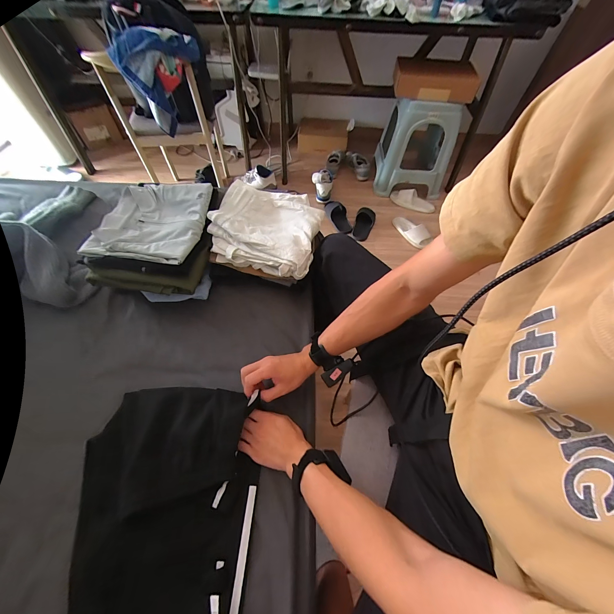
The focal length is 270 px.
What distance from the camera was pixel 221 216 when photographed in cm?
67.3

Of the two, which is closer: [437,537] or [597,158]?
[597,158]

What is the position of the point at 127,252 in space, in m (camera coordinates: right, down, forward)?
(-0.402, -0.121, 0.599)

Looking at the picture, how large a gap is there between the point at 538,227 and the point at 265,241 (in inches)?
20.74

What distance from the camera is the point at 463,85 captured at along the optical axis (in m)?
1.21

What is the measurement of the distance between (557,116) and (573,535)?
0.31 meters

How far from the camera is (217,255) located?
0.68m

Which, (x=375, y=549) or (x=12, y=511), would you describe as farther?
(x=12, y=511)

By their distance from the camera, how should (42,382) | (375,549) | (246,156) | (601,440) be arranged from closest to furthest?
(601,440) → (375,549) → (42,382) → (246,156)

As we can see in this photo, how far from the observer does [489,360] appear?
0.30 m

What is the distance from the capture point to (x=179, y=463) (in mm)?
463

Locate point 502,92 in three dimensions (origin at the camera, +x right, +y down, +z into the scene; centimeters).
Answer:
(99.4, -109.1, 136.1)

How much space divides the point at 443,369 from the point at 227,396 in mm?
394

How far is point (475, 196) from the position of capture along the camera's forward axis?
29.0cm

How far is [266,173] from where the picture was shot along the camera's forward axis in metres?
1.63

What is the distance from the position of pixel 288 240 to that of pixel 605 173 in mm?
542

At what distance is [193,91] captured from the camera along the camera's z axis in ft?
3.85

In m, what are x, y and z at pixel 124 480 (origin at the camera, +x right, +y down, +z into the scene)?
(-0.308, 0.293, 0.452)

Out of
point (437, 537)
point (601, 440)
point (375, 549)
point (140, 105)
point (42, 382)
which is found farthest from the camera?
point (140, 105)

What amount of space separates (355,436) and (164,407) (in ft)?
1.25

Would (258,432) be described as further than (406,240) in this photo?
No

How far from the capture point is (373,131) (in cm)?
187.6

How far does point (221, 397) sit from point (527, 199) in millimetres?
538
